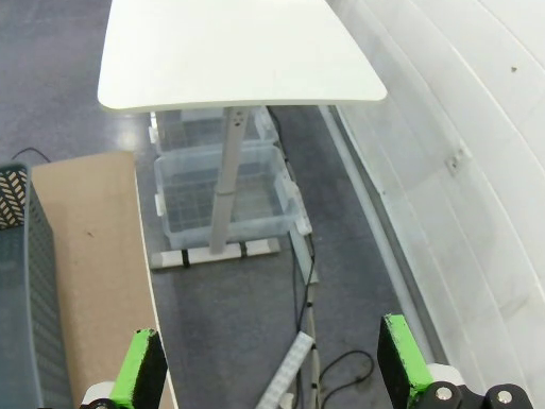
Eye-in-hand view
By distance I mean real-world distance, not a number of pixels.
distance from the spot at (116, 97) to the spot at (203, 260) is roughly 91 centimeters
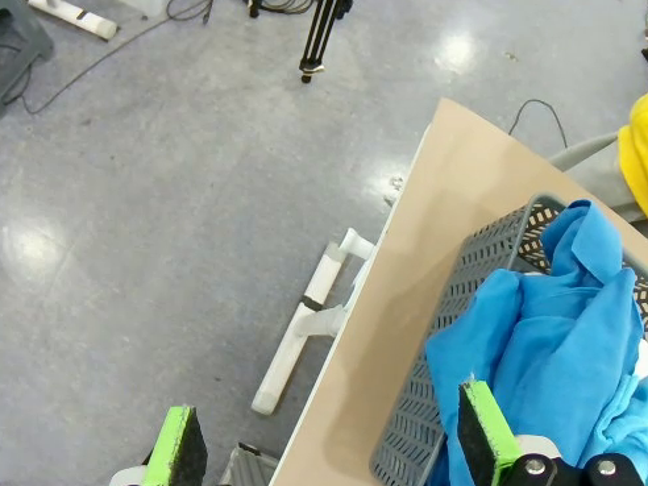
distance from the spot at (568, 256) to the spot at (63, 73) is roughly 151 centimeters
